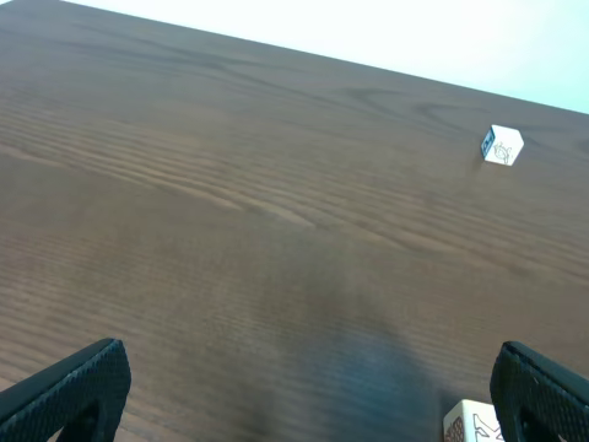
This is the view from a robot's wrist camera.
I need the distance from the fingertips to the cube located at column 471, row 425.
14.9 cm
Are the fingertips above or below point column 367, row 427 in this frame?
above
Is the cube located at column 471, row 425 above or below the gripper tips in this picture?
below
